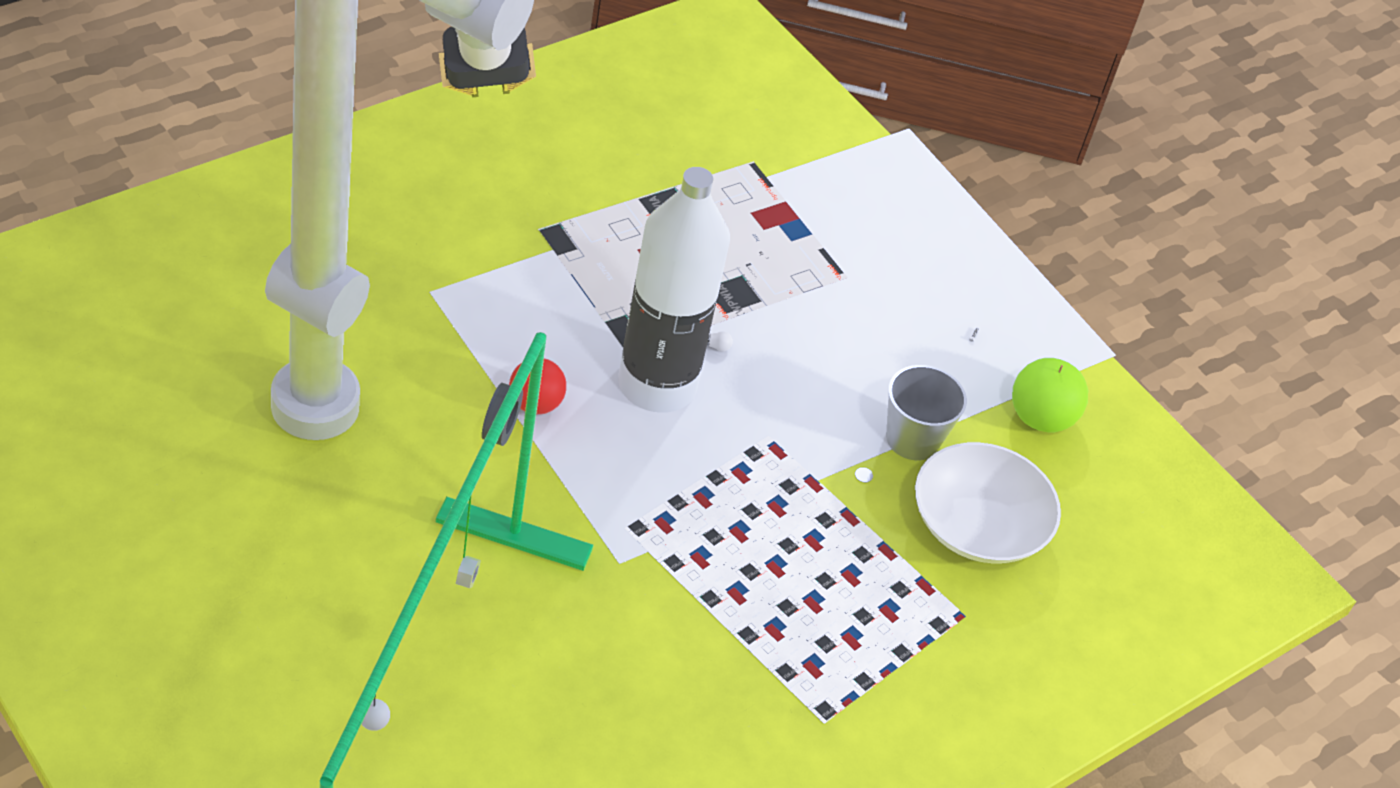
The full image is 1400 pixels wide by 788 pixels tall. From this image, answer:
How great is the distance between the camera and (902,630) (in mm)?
2235

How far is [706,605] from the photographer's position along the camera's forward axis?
7.283ft

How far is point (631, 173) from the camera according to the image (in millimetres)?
2616

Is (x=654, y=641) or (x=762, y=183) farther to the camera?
(x=762, y=183)

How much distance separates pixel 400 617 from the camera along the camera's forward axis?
178.5 cm

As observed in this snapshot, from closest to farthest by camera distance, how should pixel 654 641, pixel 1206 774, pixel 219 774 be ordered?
pixel 219 774, pixel 654 641, pixel 1206 774

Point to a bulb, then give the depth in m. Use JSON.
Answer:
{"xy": [720, 341], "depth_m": 2.433}

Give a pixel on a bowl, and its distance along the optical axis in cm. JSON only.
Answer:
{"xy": [987, 502], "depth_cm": 235.8}

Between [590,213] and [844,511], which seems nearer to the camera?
[844,511]

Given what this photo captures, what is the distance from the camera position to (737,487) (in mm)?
2325

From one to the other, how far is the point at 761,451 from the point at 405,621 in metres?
0.67

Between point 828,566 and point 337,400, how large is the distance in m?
0.54

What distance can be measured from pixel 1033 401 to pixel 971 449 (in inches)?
3.70

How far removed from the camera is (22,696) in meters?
2.04

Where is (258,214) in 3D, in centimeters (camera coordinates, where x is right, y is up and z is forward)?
(-50.0, 20.3, 248.4)

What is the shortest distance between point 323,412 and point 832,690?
59.6 cm

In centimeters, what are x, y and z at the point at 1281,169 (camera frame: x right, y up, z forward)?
(101.1, 39.0, 381.5)

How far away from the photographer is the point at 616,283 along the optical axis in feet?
8.18

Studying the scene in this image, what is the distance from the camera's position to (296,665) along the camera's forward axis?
210.6cm
